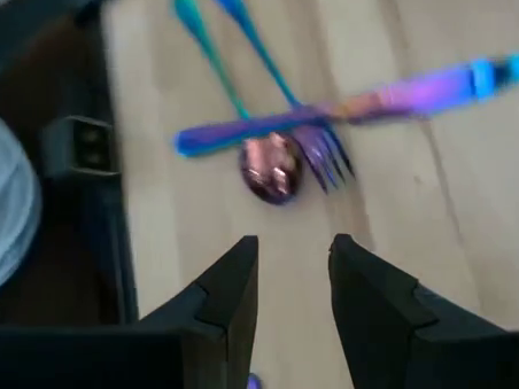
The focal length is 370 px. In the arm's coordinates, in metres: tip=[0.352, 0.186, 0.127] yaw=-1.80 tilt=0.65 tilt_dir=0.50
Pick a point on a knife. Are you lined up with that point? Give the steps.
Knife: at (394, 96)
Spot straight below the gripper: (374, 236)
Offset right in the image: about 0.015 m
Offset up in the image: about 0.087 m
Image right, in the arm's axes = (cos(yaw), sin(yaw)) = (cos(-1.80), sin(-1.80)) = (-0.227, -0.974)
Image up, in the arm's axes = (-sin(yaw), cos(yaw)) = (0.974, -0.227)
Move = offset right * image right + offset up * image up = 0.015 * (-0.227, -0.974) + 0.087 * (0.974, -0.227) = (0.081, -0.034) m
Goal = tip + move = (0.352, 0.186) + (0.081, -0.034) = (0.433, 0.152) m
Distance to move = sqrt(0.081^2 + (-0.034)^2) = 0.088 m
Lined up (within 0.02 m)? 0.088 >= 0.02, so no
